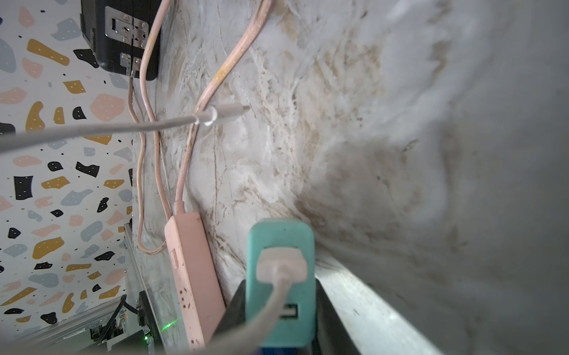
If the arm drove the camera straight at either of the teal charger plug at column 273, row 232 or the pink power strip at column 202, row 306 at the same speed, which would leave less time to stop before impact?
The teal charger plug.
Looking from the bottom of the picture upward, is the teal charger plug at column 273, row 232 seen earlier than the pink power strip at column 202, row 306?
No.
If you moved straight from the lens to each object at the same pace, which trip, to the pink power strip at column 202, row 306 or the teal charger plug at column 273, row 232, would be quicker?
The teal charger plug.
